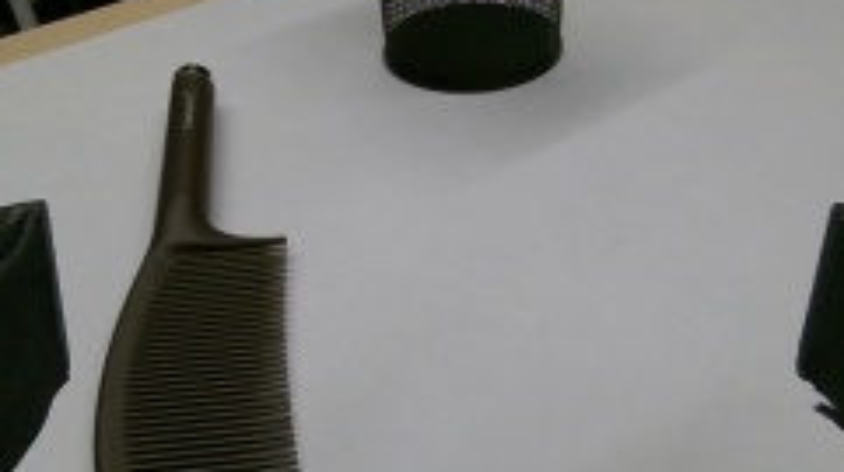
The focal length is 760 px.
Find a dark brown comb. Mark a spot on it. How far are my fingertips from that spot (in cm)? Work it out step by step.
Where the fingertips would meet: pixel (446, 241), depth ≈ 11.2 cm
Dark brown comb: pixel (197, 368), depth ≈ 21.0 cm
Ahead = object depth − fingertip depth = 21.0 − 11.2 = 9.8 cm
Right of the fingertips ≈ -6.0 cm
Down from the fingertips ≈ 3.7 cm
Straight-line distance = √(ahead² + right² + down²) = √(9.8² + (-6.0)² + 3.7²) = 12.1 cm
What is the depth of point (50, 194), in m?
0.295
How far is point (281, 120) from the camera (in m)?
0.324
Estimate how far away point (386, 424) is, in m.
0.198
